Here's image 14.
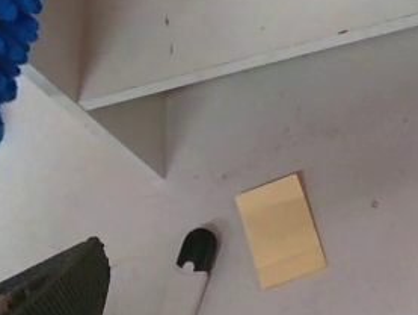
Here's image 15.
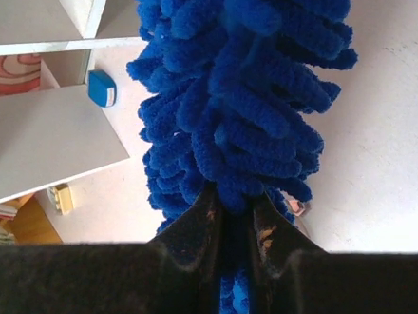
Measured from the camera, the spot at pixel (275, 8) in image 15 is 103 millimeters away.
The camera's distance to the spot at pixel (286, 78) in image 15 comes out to 113 millimeters.
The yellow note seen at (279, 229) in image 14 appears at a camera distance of 443 millimeters.
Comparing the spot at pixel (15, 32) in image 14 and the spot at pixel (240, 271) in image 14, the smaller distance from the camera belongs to the spot at pixel (15, 32) in image 14.
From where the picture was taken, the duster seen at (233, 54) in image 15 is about 111 millimeters away.
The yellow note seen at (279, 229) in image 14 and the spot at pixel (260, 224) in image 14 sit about 16 millimeters from each other.
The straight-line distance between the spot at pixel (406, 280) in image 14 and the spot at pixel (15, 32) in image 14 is 289 millimeters.
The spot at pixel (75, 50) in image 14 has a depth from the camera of 430 millimeters.
